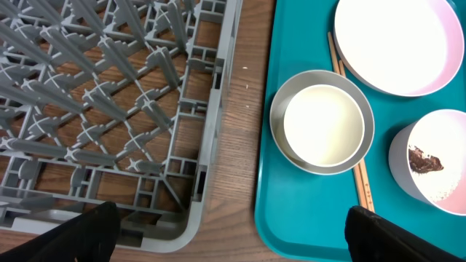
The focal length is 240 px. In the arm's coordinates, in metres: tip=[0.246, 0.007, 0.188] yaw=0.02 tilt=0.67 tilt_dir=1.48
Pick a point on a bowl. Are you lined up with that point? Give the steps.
Bowl: at (427, 146)
Where the gripper would land if lowered straight down: (218, 192)
Error right in the picture ~ 0.267 m
Error up in the picture ~ 0.059 m
Picture right, in the arm's axes = (cos(yaw), sin(yaw)) = (cos(0.02), sin(0.02)) = (1.000, 0.020)
Picture up, in the arm's axes = (-sin(yaw), cos(yaw)) = (-0.020, 1.000)
Move = error right * picture right + error up * picture up = 0.267 * (1.000, 0.020) + 0.059 * (-0.020, 1.000) = (0.266, 0.064) m
Goal = tip + move = (0.246, 0.007) + (0.266, 0.064) = (0.512, 0.071) m
Length of the move = sqrt(0.266**2 + 0.064**2) = 0.274 m
Lined up (within 0.02 m)? 0.274 >= 0.02, so no
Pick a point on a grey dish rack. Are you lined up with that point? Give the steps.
Grey dish rack: at (63, 24)
Where the gripper would land if lowered straight down: (218, 192)
Error right in the picture ~ -0.196 m
Error up in the picture ~ 0.200 m
Picture right, in the arm's axes = (cos(yaw), sin(yaw)) = (cos(0.02), sin(0.02)) = (1.000, 0.020)
Picture up, in the arm's axes = (-sin(yaw), cos(yaw)) = (-0.020, 1.000)
Move = error right * picture right + error up * picture up = -0.196 * (1.000, 0.020) + 0.200 * (-0.020, 1.000) = (-0.200, 0.196) m
Goal = tip + move = (0.246, 0.007) + (-0.200, 0.196) = (0.046, 0.203) m
Length of the move = sqrt((-0.200)**2 + 0.196**2) = 0.280 m
Lined up (within 0.02 m)? 0.280 >= 0.02, so no
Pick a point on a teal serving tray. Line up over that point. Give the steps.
Teal serving tray: at (304, 200)
Where the gripper would land if lowered straight down: (218, 192)
Error right in the picture ~ 0.108 m
Error up in the picture ~ -0.009 m
Picture right, in the arm's axes = (cos(yaw), sin(yaw)) = (cos(0.02), sin(0.02)) = (1.000, 0.020)
Picture up, in the arm's axes = (-sin(yaw), cos(yaw)) = (-0.020, 1.000)
Move = error right * picture right + error up * picture up = 0.108 * (1.000, 0.020) + (-0.009) * (-0.020, 1.000) = (0.108, -0.007) m
Goal = tip + move = (0.246, 0.007) + (0.108, -0.007) = (0.354, 0.000) m
Length of the move = sqrt(0.108**2 + (-0.007)**2) = 0.108 m
Lined up before the move (within 0.02 m)? 0.108 >= 0.02, so no
